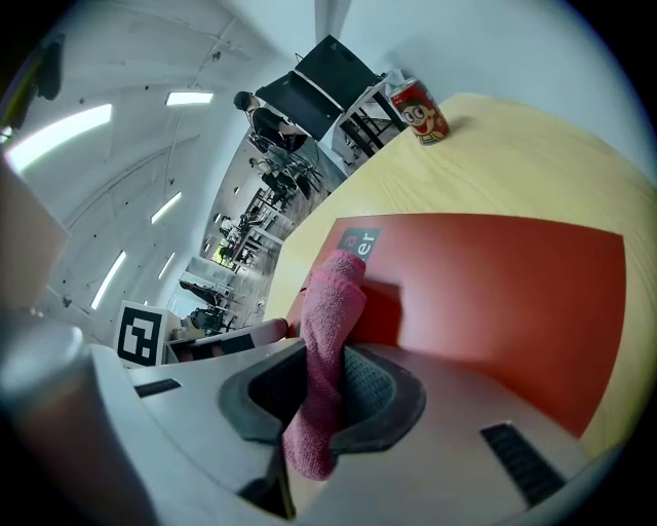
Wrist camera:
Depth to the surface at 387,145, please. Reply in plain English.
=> The distance between the camera and the surface at 387,145 comes out to 10.5 inches.
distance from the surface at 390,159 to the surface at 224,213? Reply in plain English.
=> As the crow flies, the surface at 390,159 to the surface at 224,213 is 230.1 inches.
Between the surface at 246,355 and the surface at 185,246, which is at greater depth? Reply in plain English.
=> Of the surface at 246,355 and the surface at 185,246, the camera is farther from the surface at 185,246.
